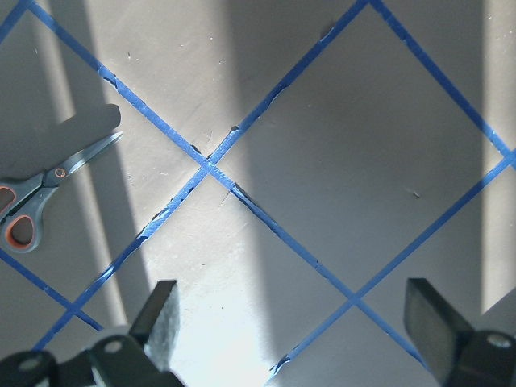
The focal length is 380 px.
Which half of the picture would contain the handle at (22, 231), left or right, after a flip that keeps the top and bottom edges where they are?
Right.
Which vertical rule-of-thirds line is the handle nearer to: left or right?
Left.
